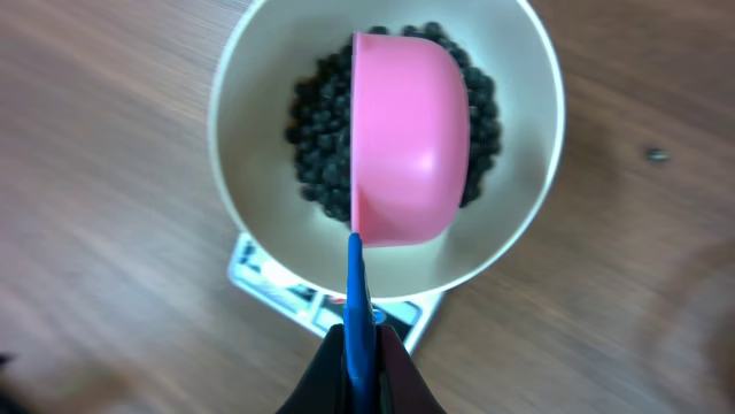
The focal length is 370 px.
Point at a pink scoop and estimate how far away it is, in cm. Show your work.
Position in the image: (409, 92)
Edge pixels: (410, 38), (410, 244)
Size in the image = 244 - 38 = 206 px
Actual size ≈ 7.1 cm
Distance from the camera = focal length * actual size / size in the image = 370 * 7.1 / 206 = 12.8 cm
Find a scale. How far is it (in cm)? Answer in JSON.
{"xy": [258, 275], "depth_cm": 29.0}
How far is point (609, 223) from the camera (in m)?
0.24
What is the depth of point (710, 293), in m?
0.23
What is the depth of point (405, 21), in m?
0.21
